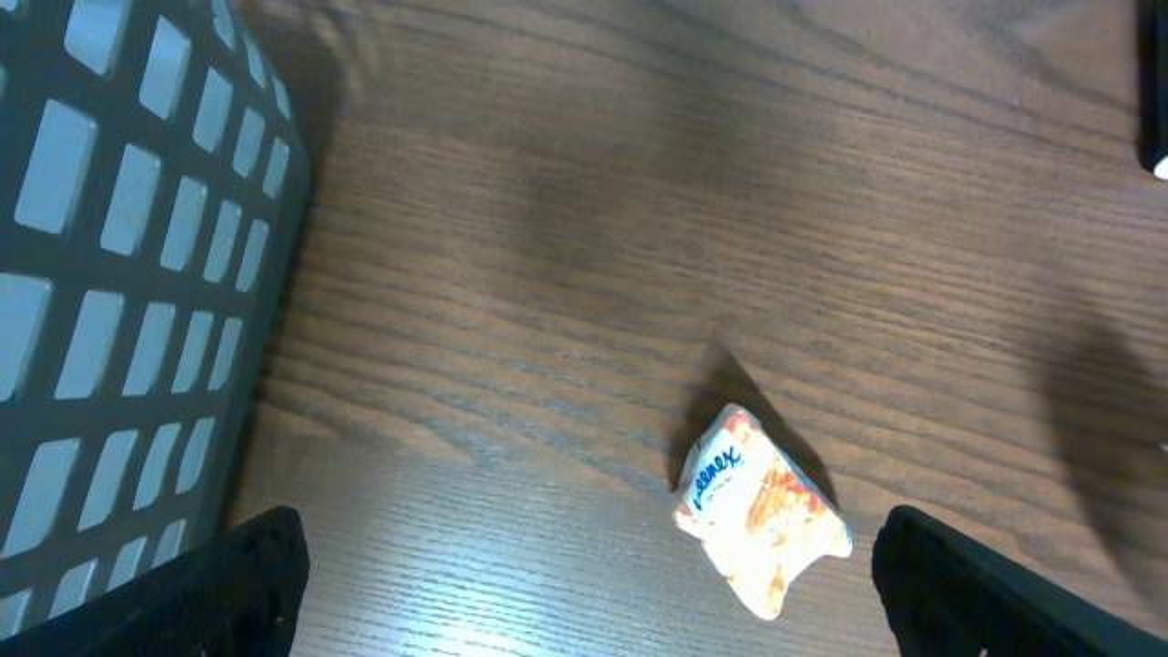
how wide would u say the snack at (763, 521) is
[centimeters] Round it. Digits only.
6

